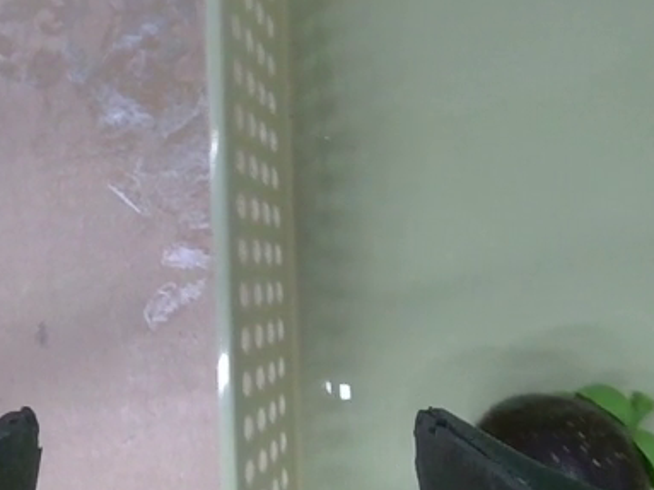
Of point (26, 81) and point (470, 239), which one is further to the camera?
point (26, 81)

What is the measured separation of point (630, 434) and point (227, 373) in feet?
0.448

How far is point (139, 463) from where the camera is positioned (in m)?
0.320

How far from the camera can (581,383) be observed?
0.296 m

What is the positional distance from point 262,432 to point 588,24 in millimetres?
198

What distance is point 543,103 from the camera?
0.304 meters

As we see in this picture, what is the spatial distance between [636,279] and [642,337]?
0.87 inches

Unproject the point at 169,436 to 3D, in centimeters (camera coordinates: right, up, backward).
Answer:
(-7.0, -8.5, -31.9)

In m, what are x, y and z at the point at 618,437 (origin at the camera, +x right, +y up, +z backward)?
(0.093, -0.062, -0.246)

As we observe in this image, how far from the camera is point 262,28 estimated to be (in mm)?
283

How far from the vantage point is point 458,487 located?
12.5cm

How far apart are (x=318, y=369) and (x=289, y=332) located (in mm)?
21

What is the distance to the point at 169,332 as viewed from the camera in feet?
1.054

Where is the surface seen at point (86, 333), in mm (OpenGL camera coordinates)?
(-110, -40, -327)

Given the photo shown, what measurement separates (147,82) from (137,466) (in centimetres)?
17.2

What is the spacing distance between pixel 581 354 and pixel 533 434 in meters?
0.061

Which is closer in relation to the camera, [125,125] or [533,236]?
[533,236]

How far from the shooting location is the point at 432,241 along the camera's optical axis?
0.307 metres

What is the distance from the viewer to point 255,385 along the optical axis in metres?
0.254

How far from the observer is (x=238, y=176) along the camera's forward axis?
0.245 m

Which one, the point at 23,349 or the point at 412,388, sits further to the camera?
the point at 23,349
